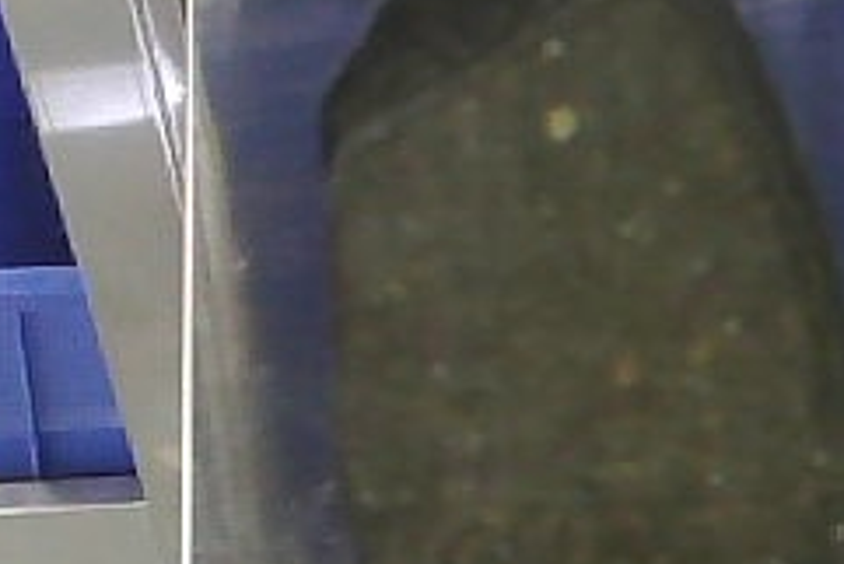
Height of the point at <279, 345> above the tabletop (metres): 0.00
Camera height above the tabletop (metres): 0.32
